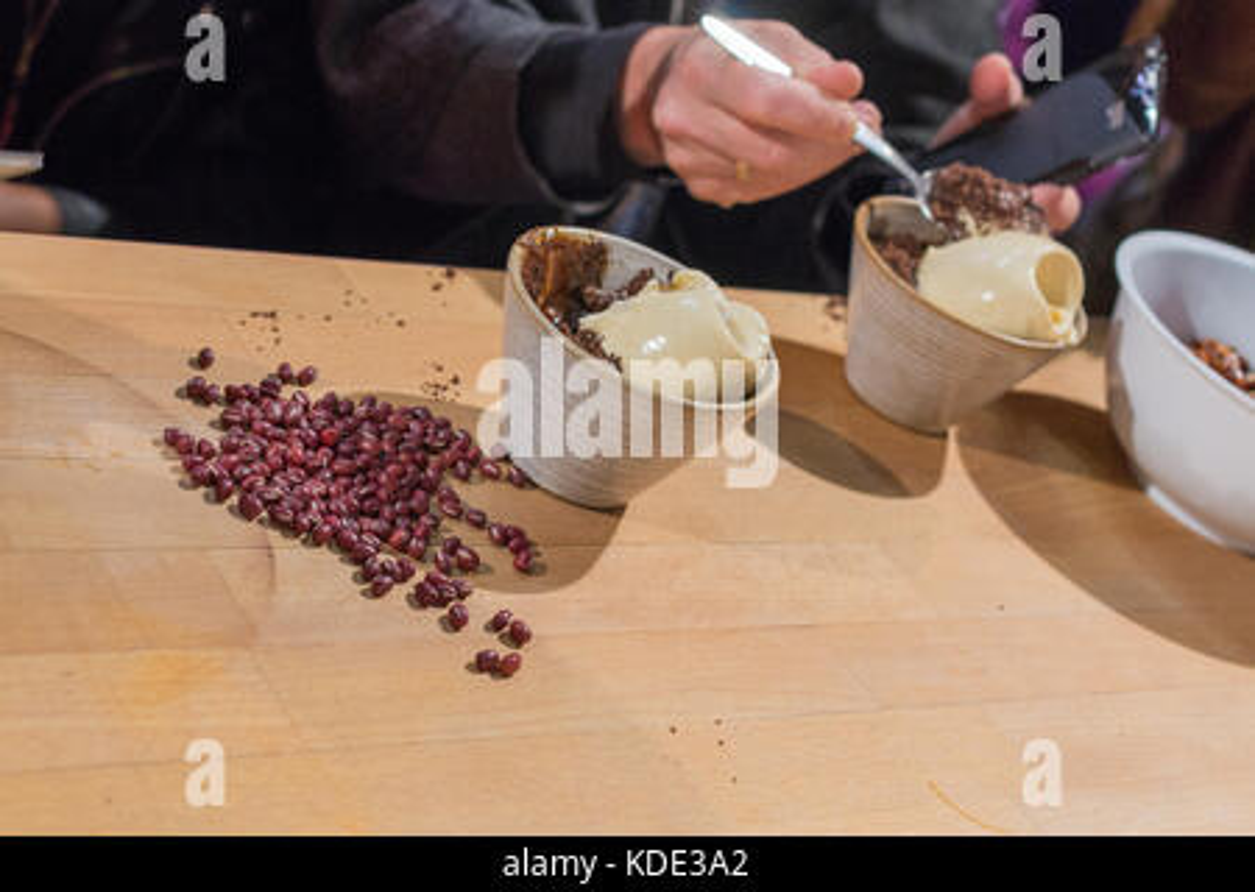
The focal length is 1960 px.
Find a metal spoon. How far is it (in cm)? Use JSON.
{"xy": [860, 126], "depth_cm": 73.7}
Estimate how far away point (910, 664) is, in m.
0.637
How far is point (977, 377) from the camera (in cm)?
72.7
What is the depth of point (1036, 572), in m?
0.697
